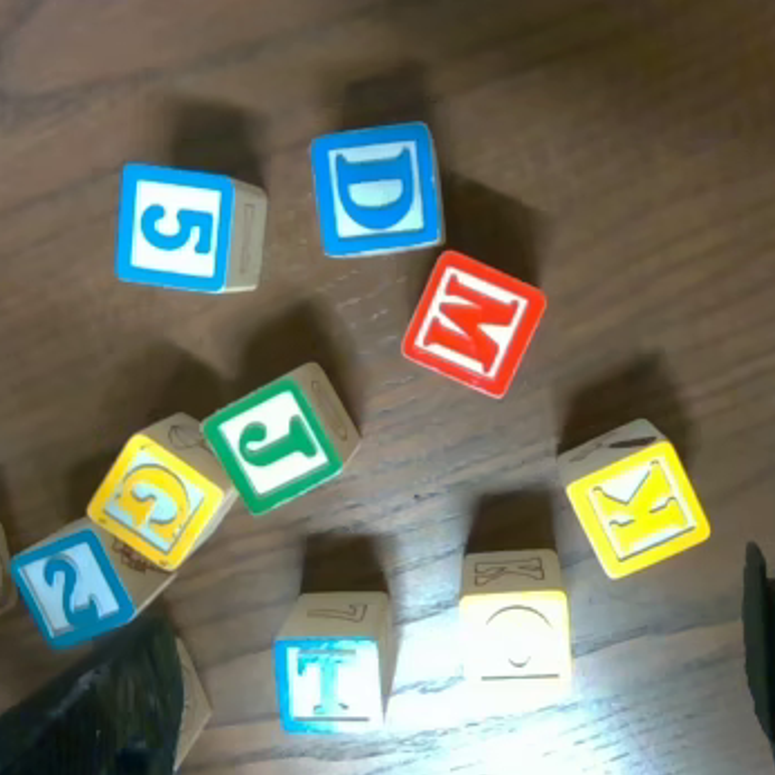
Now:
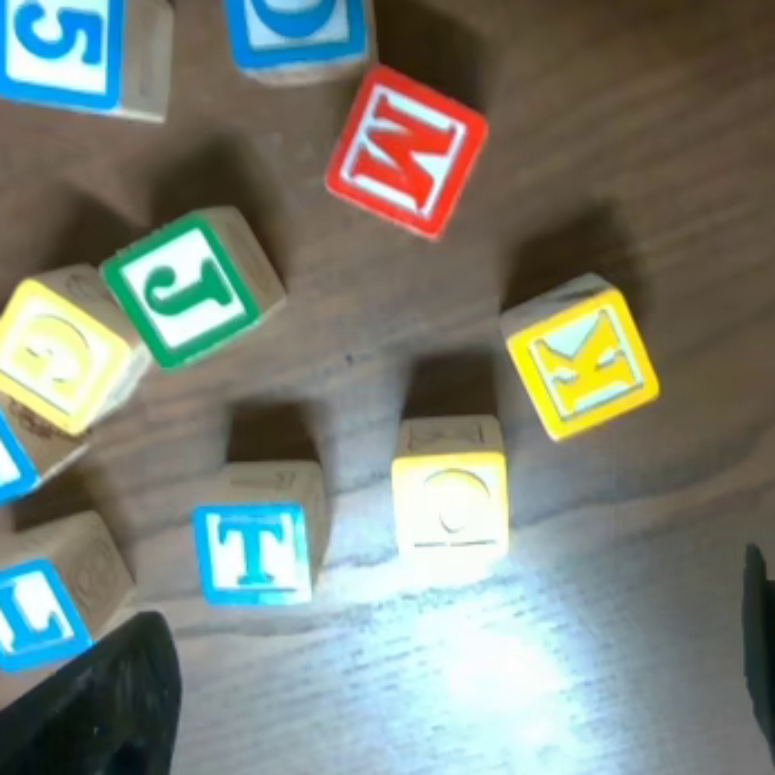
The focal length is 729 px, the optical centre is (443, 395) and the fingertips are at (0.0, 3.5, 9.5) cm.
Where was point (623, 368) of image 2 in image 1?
[676, 512]
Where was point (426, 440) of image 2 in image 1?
[491, 576]
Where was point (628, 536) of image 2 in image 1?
[685, 665]
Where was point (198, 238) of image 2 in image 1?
[288, 399]
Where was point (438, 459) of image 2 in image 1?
[503, 596]
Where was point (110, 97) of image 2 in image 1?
[217, 279]
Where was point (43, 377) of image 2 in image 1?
[145, 519]
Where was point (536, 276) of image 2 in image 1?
[590, 420]
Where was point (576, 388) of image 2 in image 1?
[632, 531]
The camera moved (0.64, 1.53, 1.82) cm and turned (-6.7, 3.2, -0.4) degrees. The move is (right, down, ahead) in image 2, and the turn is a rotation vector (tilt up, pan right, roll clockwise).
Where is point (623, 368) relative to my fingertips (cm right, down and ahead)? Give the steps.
Match in image 1: (676, 512)
Lens distortion: small
Without the rotation = (676, 512) rotated by (6.7, -3.2, 0.4) degrees = (629, 426)
Shift in y = 426 − 368 = 58 px
Pixels from centre = 426 − 395 = 31 px
Depth = (focal length × move down − pixels from centre × move ahead) ÷ shift = (729 × 1.53 − 31 × 1.82) ÷ 58 = (1115.37 − 56.42) ÷ 58 = 1058.95 ÷ 58 = 18.3 cm
Right of the camera = (x − centre x) × depth ÷ focal length = (623 − 443) × 18.3 ÷ 729 = 4.5 cm
Down from the camera = (y − centre y) × depth ÷ focal length = (368 − 395) × 18.3 ÷ 729 = -0.7 cm
From the fingertips = (right, down, depth) − fingertips = (4.5, -0.7, 18.3) − (0.0, 3.5, 9.5) = (4.5, -4.2, 8.8) cm
Between the fingers? no
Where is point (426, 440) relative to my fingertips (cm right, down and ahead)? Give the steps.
Match in image 1: (491, 576)
Lens distortion: small
Without the rotation = (491, 576) rotated by (6.7, -3.2, 0.4) degrees = (449, 488)
Shift in y = 488 − 440 = 48 px
Pixels from centre = 488 − 395 = 93 px
Depth = (focal length × move down − pixels from centre × move ahead) ÷ shift = (729 × 1.53 − 93 × 1.82) ÷ 48 = (1115.37 − 169.26) ÷ 48 = 946.11 ÷ 48 = 19.7 cm
Right of the camera = (x − centre x) × depth ÷ focal length = (426 − 443) × 19.7 ÷ 729 = -0.5 cm
Down from the camera = (y − centre y) × depth ÷ focal length = (440 − 395) × 19.7 ÷ 729 = 1.2 cm
From the fingertips = (right, down, depth) − fingertips = (-0.5, 1.2, 19.7) − (0.0, 3.5, 9.5) = (-0.5, -2.3, 10.2) cm
Between the fingers? no
